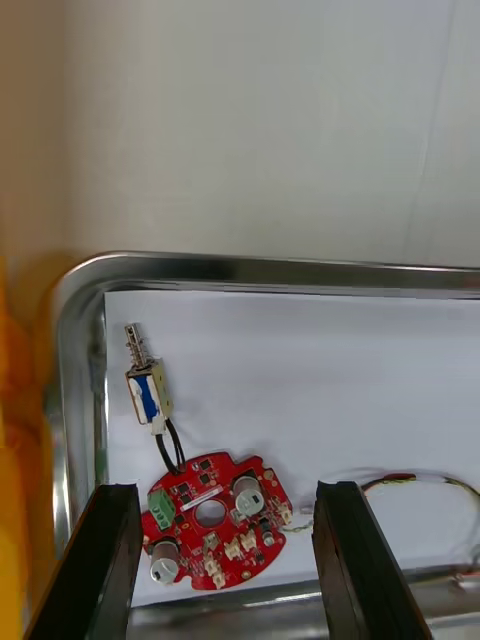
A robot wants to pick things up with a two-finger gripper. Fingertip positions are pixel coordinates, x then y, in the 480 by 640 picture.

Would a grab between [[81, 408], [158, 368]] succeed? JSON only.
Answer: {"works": false, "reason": "blocked"}

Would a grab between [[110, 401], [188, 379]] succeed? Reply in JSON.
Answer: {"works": true}

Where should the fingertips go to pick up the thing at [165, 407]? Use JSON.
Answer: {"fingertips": [[113, 403], [188, 383]]}

